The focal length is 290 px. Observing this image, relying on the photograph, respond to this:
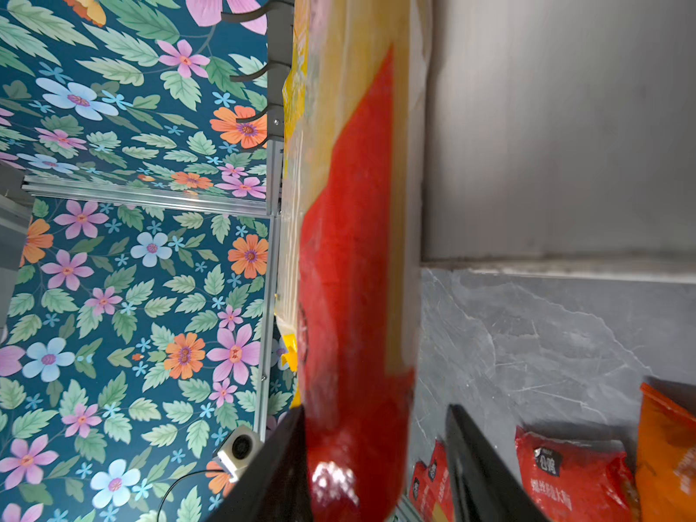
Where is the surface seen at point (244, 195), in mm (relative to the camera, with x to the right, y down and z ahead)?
(-286, -175, 836)

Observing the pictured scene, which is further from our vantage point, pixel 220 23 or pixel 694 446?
pixel 220 23

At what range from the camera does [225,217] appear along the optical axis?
890 mm

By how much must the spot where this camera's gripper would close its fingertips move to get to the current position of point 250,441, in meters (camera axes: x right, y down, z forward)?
(-0.114, 0.139, 0.242)

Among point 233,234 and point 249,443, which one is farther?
point 233,234

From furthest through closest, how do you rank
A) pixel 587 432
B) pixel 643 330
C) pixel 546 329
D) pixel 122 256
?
1. pixel 122 256
2. pixel 546 329
3. pixel 587 432
4. pixel 643 330

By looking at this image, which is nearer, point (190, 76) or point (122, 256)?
point (190, 76)

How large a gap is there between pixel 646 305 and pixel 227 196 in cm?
88.7

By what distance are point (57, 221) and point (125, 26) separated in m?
0.647

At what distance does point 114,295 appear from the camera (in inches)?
30.84

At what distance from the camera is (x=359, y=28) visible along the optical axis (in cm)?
7.3

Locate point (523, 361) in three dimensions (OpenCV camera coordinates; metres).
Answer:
(0.280, 0.149, 0.451)

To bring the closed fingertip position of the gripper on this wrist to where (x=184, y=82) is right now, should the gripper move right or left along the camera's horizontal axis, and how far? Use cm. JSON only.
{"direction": "left", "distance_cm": 25.1}

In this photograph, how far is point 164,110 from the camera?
508 mm

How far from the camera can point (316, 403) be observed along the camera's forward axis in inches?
3.17

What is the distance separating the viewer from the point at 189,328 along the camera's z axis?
812mm

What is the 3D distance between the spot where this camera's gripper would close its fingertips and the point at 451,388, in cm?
60.6

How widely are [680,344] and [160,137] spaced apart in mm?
817

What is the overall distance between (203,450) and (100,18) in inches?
32.28

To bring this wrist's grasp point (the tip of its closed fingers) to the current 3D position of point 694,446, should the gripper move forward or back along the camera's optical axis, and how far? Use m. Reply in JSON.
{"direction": "forward", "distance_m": 0.133}

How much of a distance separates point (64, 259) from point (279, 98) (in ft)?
2.404

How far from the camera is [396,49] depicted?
72mm

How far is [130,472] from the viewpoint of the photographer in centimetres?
72.0

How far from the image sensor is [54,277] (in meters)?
0.761

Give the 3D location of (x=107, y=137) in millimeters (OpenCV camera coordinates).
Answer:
(-455, -221, 581)

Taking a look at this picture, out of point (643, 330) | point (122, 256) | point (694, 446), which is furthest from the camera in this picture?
point (122, 256)

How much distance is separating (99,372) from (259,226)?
501mm
